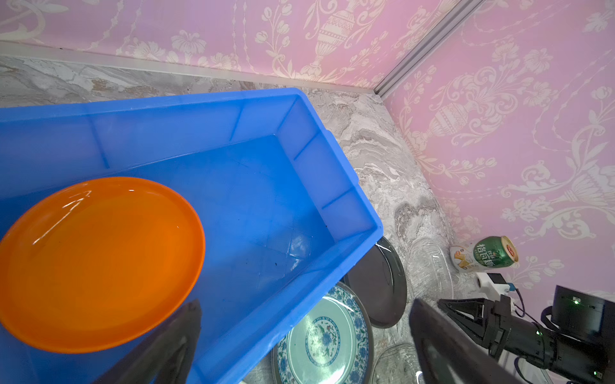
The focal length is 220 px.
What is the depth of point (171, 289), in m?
0.217
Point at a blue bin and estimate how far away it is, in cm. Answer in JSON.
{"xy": [244, 151], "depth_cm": 34.8}
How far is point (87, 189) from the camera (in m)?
0.211
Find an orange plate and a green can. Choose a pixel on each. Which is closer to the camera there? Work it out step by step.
Orange plate: pixel (103, 251), depth ≈ 20.7 cm
Green can: pixel (487, 253), depth ≈ 46.8 cm
Comparison: 20.7 < 46.8
Answer: orange plate
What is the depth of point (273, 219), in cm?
32.6
